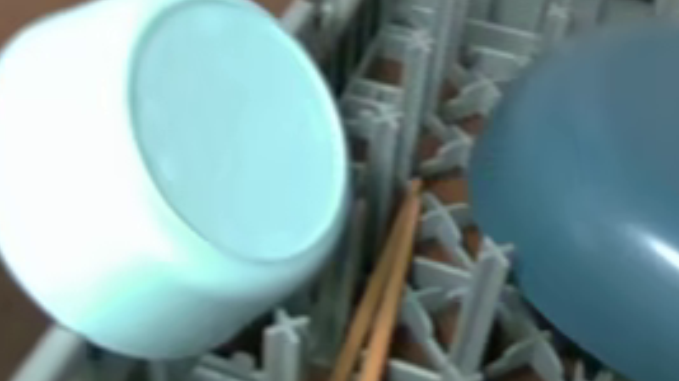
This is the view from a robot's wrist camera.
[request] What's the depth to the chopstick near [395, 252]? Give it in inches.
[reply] 14.2in.
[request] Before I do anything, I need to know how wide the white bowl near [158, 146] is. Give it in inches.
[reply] 4.3in.
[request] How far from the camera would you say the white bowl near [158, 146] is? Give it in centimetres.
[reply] 21.6cm.
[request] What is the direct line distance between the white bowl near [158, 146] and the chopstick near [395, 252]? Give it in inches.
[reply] 6.7in.
